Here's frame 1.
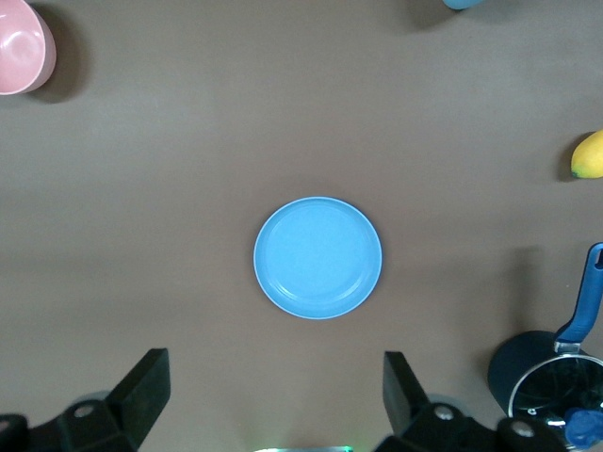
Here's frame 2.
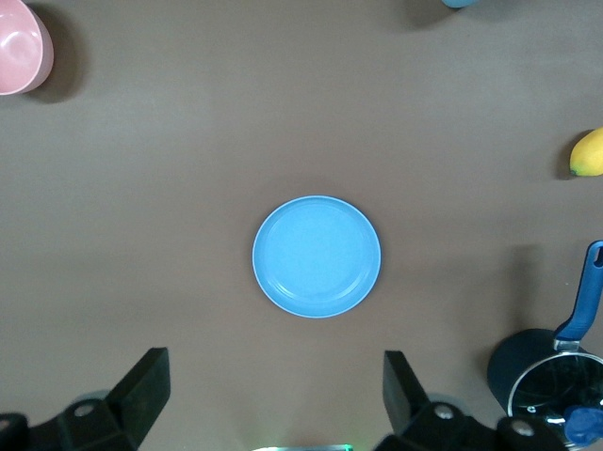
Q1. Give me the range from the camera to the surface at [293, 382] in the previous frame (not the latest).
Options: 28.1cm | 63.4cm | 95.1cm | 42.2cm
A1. 63.4cm

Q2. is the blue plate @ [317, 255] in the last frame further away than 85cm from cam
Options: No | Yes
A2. No

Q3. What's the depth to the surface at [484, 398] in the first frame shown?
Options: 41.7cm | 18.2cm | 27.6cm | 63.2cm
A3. 63.2cm

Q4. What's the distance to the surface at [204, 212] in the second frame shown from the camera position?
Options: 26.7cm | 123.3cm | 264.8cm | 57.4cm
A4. 57.4cm

